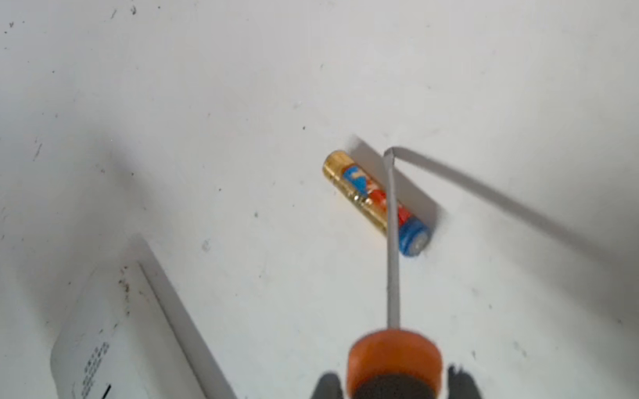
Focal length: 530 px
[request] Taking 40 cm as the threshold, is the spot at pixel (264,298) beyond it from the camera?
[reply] No
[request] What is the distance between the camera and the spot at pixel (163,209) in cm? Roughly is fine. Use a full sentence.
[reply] The range from the camera to the spot at pixel (163,209) is 25 cm.
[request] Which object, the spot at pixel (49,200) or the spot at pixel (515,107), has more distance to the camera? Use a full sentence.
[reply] In this photo, of the spot at pixel (49,200) and the spot at pixel (515,107), the more distant one is the spot at pixel (49,200).
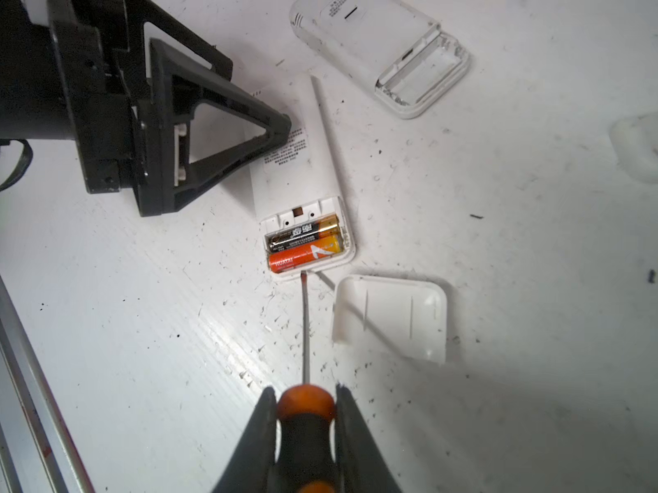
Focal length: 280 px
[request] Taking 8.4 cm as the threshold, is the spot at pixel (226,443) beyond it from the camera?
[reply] Yes
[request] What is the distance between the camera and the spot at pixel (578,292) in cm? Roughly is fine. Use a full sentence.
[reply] The range from the camera to the spot at pixel (578,292) is 14 cm.
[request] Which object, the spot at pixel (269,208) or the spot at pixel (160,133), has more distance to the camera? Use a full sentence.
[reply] In this photo, of the spot at pixel (269,208) and the spot at pixel (160,133), the more distant one is the spot at pixel (269,208).
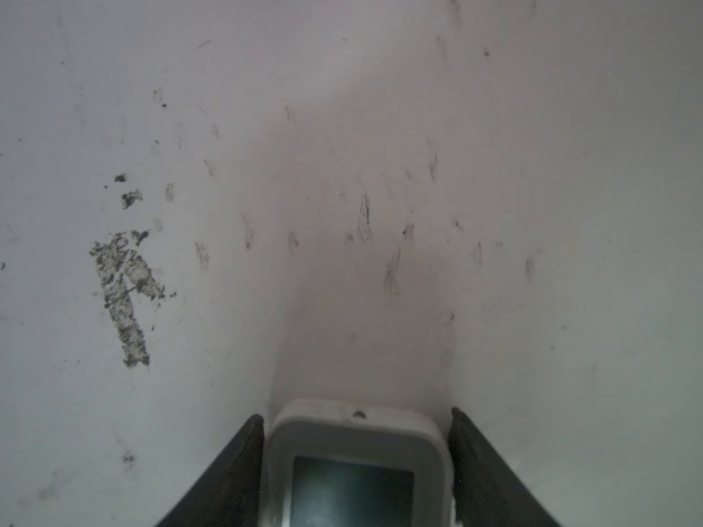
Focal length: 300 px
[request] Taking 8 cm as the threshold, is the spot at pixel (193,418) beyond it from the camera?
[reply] Yes
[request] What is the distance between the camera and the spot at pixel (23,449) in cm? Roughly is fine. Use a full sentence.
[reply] The range from the camera to the spot at pixel (23,449) is 11 cm.
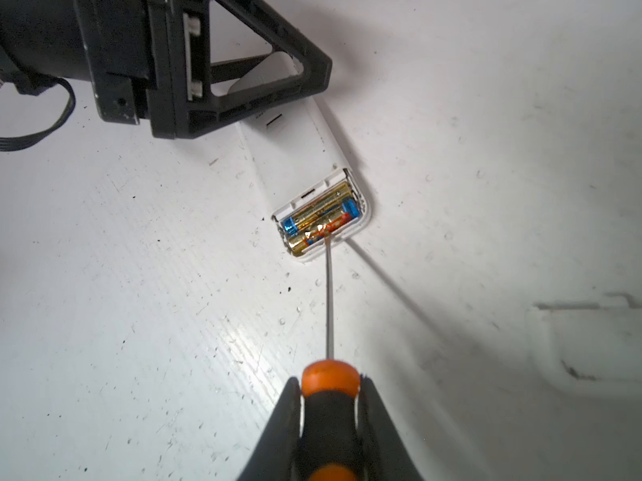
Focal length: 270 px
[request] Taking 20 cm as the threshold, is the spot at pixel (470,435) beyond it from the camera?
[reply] No
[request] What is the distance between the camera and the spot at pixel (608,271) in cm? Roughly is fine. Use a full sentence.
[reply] The range from the camera to the spot at pixel (608,271) is 11 cm.
